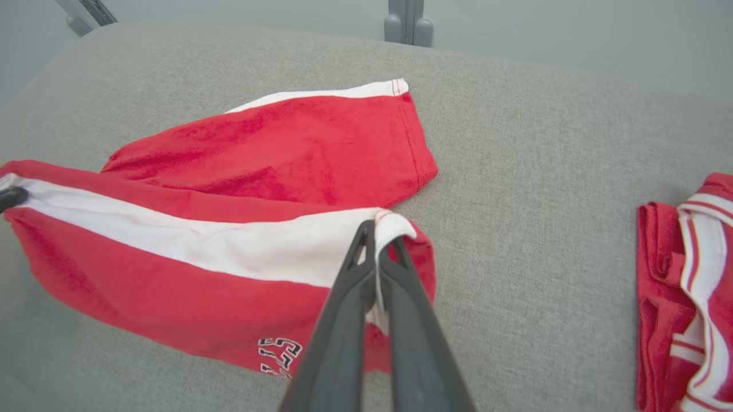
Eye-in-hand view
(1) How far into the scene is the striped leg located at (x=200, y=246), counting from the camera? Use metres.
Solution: It's about 0.171 m away.
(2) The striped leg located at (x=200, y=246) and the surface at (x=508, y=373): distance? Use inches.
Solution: Close to 8.6 in.
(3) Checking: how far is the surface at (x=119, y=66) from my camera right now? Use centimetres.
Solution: Maybe 38.8 cm.
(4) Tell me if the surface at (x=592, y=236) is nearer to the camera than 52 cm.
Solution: yep
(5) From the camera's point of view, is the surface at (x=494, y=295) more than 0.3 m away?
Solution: nope
